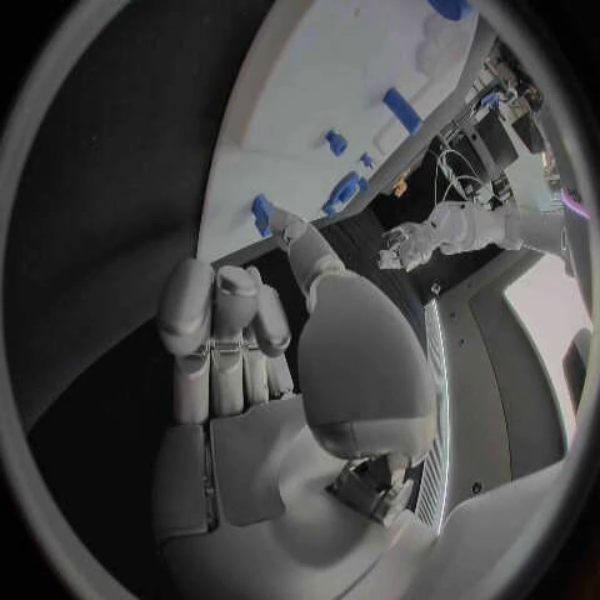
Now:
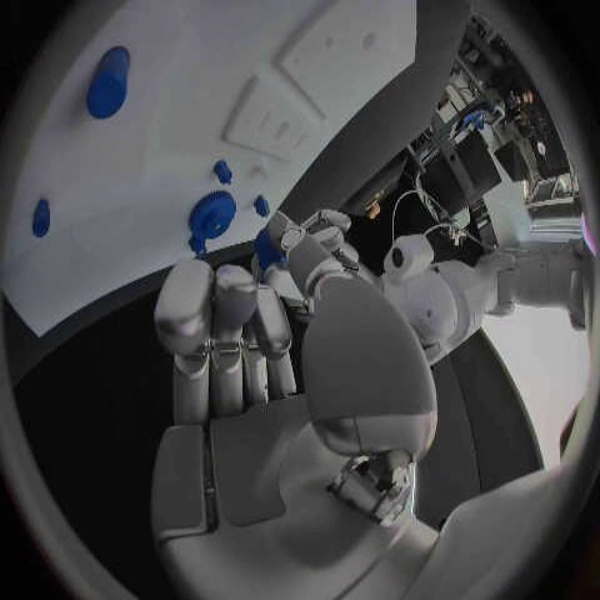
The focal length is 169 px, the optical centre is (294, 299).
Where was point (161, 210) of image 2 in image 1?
[328, 180]
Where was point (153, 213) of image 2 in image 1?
[325, 180]
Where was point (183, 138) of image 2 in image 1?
[364, 139]
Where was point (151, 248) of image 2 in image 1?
[305, 207]
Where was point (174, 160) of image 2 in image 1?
[354, 150]
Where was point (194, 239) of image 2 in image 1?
[325, 206]
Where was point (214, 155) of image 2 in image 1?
[364, 151]
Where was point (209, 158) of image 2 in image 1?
[361, 152]
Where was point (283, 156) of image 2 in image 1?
[381, 154]
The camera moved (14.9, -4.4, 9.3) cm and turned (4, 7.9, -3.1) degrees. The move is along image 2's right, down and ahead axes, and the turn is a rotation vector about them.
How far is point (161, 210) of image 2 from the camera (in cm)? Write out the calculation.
Same point in image 1: (328, 180)
Lens distortion: too large to triangulate
Estimated depth ≈ 12.3 cm
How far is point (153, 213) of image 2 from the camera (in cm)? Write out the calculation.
Same point in image 1: (325, 180)
Lens distortion: too large to triangulate
Estimated depth ≈ 11.6 cm
